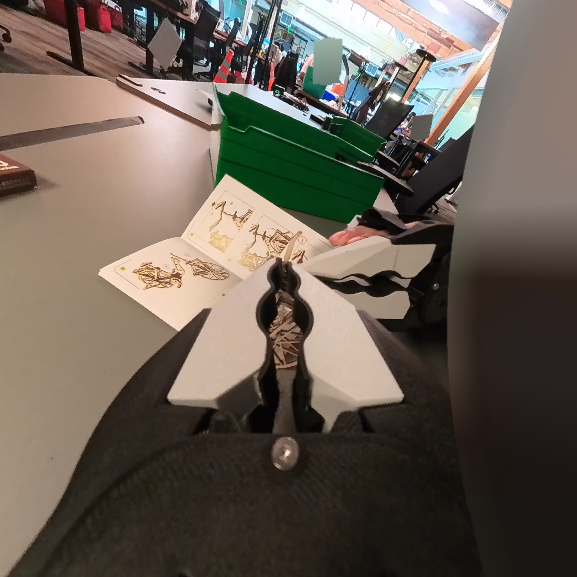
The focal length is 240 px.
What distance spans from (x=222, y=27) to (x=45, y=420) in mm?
6933

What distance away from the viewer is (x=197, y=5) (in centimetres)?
355.3

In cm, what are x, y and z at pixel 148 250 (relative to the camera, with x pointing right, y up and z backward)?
(-13.2, 3.5, -22.7)

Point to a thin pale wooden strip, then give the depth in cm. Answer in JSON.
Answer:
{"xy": [290, 248], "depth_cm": 26.1}

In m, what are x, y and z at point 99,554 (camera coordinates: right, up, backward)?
(-0.030, -0.042, -0.038)

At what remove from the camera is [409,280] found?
0.642 ft

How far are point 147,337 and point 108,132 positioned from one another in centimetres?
37.5

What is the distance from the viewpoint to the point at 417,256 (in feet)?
0.56

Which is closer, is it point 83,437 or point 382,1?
point 83,437

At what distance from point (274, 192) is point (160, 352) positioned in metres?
0.36

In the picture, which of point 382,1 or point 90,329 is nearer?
point 90,329

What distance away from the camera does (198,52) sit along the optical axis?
3454mm

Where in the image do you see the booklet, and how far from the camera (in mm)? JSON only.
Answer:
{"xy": [175, 265], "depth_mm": 227}

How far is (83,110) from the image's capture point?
388 mm

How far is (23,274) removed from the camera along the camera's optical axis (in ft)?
0.57

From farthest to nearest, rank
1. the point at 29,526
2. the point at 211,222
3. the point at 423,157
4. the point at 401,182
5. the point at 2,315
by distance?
the point at 423,157
the point at 401,182
the point at 211,222
the point at 2,315
the point at 29,526

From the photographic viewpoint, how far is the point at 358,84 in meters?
4.61

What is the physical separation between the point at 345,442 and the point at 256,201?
25.7cm

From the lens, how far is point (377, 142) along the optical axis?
1.09m
